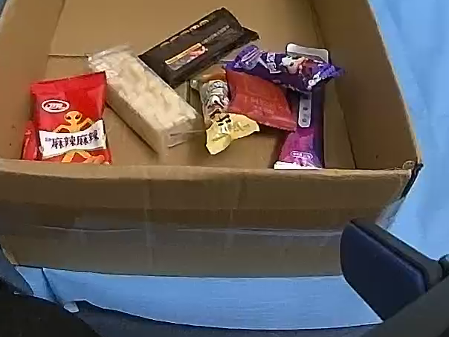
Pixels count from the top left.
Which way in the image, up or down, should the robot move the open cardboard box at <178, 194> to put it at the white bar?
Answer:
up
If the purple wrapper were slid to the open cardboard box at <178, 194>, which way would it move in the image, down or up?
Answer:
down
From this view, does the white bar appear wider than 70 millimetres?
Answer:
no
